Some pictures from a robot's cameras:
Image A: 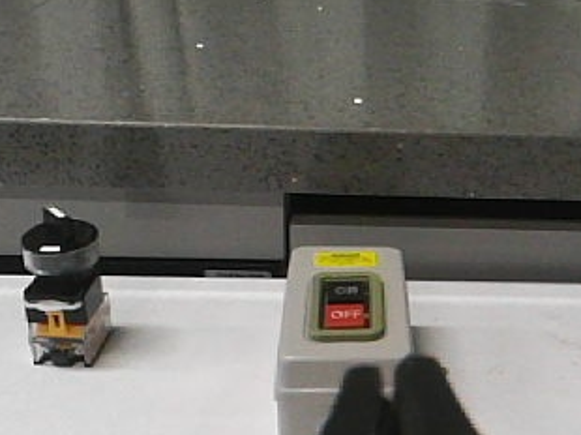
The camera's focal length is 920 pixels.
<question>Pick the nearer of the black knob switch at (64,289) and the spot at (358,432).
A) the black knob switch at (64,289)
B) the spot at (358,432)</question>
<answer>B</answer>
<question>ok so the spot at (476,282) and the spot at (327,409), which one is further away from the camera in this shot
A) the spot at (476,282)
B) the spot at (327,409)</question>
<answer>A</answer>
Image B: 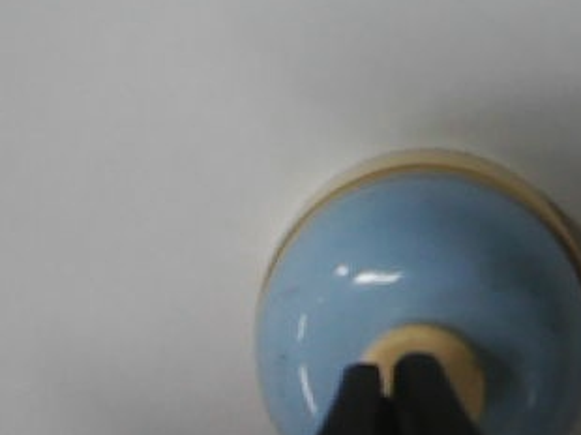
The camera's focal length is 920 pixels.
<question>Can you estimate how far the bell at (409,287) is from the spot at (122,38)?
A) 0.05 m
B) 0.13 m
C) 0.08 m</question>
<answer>C</answer>
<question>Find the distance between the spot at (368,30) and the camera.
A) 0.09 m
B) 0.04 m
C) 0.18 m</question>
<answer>C</answer>
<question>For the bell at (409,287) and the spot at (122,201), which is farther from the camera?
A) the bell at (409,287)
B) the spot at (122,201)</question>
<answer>B</answer>
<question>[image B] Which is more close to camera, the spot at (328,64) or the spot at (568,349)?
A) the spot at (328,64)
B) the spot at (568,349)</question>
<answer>B</answer>
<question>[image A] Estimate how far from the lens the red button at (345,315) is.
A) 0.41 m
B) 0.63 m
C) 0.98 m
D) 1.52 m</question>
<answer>A</answer>
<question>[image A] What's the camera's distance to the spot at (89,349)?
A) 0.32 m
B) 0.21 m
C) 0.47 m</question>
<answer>C</answer>
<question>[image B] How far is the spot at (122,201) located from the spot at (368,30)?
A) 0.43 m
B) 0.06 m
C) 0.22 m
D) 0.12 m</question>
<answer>B</answer>
